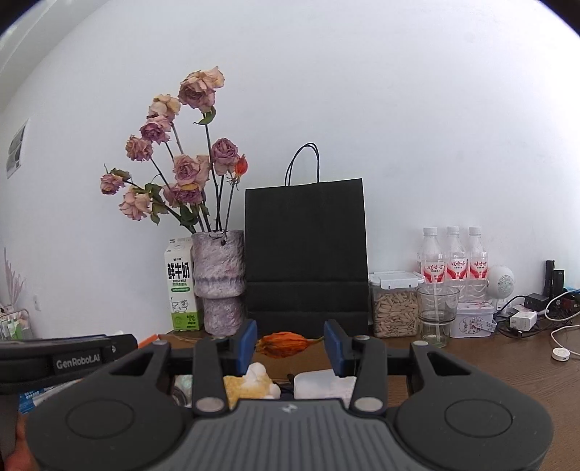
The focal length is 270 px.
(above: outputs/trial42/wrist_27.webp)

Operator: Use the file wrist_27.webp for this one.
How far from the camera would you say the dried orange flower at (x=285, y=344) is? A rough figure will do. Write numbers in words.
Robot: Five inches.
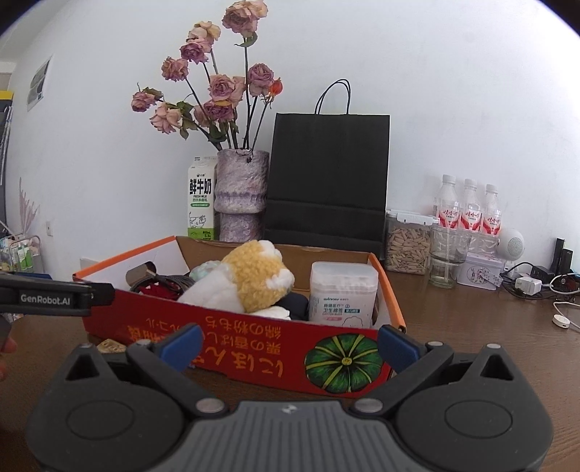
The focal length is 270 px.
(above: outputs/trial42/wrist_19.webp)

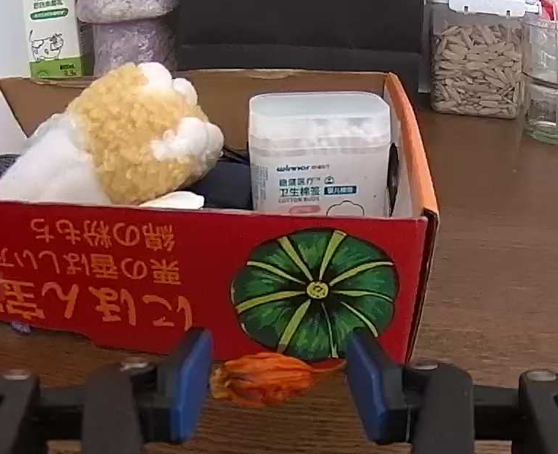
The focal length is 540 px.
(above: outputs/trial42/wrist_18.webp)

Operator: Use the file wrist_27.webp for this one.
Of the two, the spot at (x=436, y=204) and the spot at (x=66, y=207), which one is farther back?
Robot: The spot at (x=66, y=207).
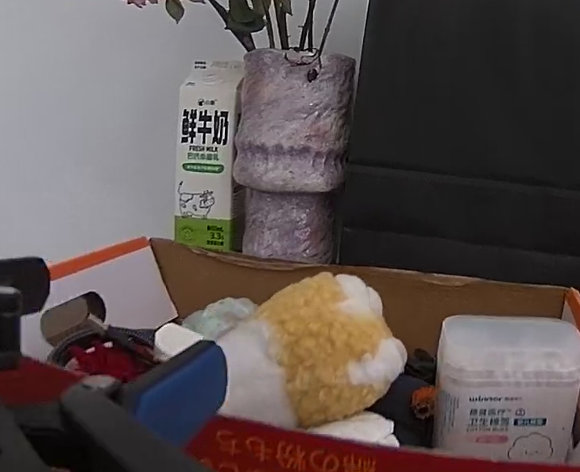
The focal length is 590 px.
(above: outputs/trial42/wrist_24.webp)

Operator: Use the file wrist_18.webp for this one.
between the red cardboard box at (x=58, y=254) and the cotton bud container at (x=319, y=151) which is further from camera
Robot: The cotton bud container.
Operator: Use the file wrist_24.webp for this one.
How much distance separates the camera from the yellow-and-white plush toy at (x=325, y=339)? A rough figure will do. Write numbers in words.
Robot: Nine inches.
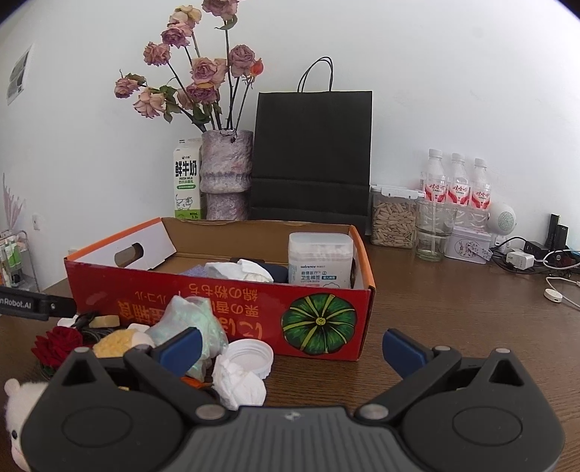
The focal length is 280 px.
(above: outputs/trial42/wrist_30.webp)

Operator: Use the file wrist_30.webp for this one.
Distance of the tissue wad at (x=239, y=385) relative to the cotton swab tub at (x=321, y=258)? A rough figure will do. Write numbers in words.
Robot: Six inches.
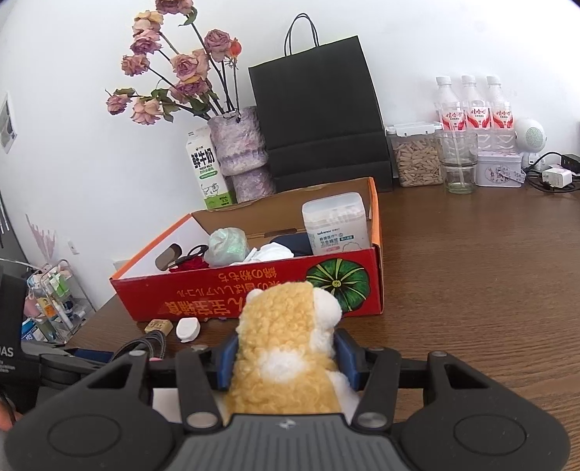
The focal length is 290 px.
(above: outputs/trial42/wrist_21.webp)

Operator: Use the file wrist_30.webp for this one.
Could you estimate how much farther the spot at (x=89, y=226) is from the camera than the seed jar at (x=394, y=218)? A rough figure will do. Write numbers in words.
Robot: Fifteen inches.
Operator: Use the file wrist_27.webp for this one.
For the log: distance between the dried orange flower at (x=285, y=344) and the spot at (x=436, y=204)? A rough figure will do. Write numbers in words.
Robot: Twenty-three inches.
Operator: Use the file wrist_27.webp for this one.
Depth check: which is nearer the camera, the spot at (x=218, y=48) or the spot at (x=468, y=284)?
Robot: The spot at (x=468, y=284).
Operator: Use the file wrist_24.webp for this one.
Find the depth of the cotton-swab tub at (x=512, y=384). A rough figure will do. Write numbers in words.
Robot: Nine inches.
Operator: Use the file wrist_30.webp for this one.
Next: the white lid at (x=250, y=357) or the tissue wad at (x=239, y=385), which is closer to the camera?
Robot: The tissue wad.
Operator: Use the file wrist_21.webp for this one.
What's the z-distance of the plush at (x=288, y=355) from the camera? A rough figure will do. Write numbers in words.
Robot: Four inches.
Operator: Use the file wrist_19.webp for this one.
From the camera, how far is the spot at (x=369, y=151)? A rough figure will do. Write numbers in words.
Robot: Nineteen inches.
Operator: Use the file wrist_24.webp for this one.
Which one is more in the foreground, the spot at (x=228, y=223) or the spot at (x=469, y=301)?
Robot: The spot at (x=469, y=301).
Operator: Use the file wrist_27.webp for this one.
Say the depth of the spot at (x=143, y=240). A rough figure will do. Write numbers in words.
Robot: Twenty-nine inches.
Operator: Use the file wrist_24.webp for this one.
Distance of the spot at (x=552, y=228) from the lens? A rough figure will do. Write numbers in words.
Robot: Twenty inches.
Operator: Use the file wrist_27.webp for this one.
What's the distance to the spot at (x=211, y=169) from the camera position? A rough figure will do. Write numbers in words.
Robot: Twenty inches.
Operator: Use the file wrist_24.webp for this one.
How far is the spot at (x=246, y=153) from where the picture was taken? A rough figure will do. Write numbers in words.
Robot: Twenty-five inches.
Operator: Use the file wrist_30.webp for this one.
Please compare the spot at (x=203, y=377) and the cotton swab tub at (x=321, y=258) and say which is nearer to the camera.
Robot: The spot at (x=203, y=377).
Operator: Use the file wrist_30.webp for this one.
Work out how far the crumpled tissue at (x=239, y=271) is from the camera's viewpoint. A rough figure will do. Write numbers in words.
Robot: Ten inches.
